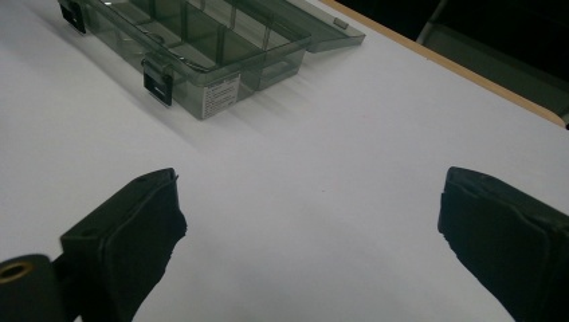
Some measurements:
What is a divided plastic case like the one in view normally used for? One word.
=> Storage
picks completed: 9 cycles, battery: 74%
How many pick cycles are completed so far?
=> 9 pick cycles have been completed.
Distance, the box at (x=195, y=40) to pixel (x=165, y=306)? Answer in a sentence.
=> That's roughly 23.0 cm.
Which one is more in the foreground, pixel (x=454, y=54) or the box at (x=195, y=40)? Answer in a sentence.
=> That would be the box at (x=195, y=40).
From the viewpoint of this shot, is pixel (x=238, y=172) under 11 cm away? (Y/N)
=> N.
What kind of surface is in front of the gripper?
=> A plain white tabletop
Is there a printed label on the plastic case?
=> Yes, there's a small white label with print on its side.
